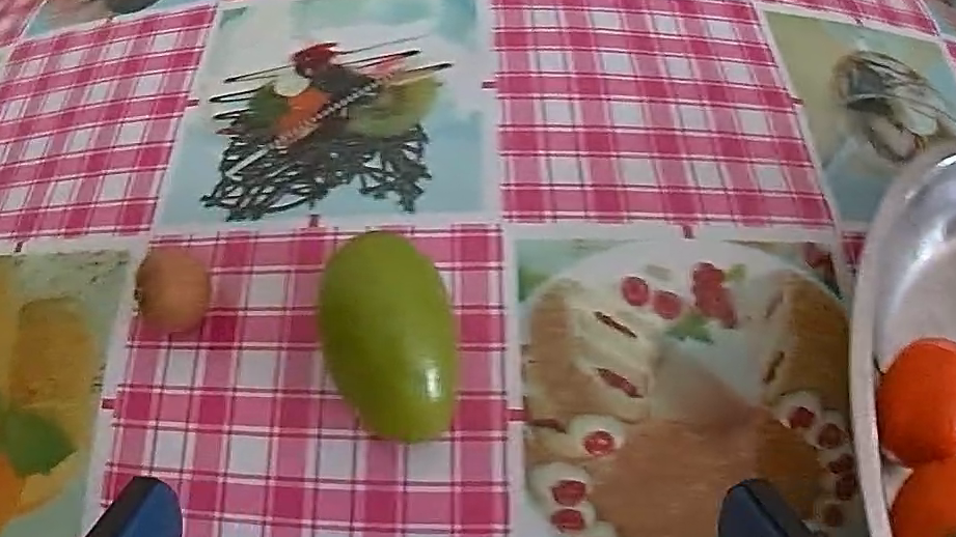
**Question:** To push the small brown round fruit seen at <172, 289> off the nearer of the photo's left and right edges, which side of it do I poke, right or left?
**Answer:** Right

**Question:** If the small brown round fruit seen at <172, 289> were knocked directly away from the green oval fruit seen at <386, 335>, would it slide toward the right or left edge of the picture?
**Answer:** Left

